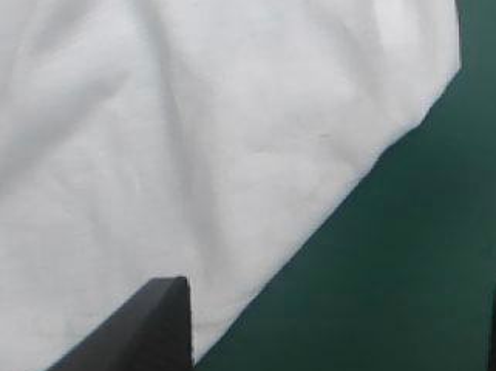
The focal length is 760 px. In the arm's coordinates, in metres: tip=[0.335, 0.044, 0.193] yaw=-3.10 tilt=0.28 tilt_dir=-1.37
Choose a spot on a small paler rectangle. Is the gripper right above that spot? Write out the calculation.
Small paler rectangle: pixel (388, 13)
Spot straight below the gripper: (352, 205)
Gap right in the image: about 0.009 m
Gap up in the image: about 0.060 m
Image right, in the arm's axes = (cos(yaw), sin(yaw)) = (cos(-3.10), sin(-3.10)) = (-0.999, -0.042)
Image up, in the arm's axes = (-sin(yaw), cos(yaw)) = (0.042, -0.999)
Move = gap right * image right + gap up * image up = 0.009 * (-0.999, -0.042) + 0.060 * (0.042, -0.999) = (-0.006, -0.060) m
Target = tip + move = (0.335, 0.044) + (-0.006, -0.060) = (0.329, -0.016) m
Distance to move = sqrt((-0.006)^2 + (-0.060)^2) = 0.060 m
Lined up (within 0.02 m)? 0.060 >= 0.02, so no
